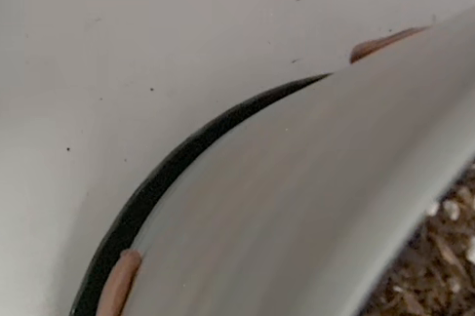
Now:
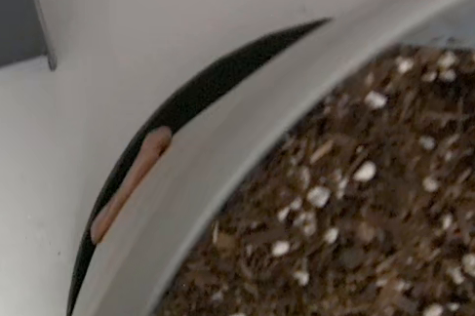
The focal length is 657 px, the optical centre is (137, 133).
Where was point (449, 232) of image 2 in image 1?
moved
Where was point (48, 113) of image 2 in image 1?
out of view
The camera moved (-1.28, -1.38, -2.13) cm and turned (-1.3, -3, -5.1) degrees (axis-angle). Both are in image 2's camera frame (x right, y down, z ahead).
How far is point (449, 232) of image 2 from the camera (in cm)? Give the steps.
Same point in image 1: it moved, so can't triangulate
Estimated depth: about 14.7 cm
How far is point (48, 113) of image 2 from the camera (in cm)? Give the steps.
Same point in image 1: out of view, so can't triangulate
Estimated depth: about 25.2 cm
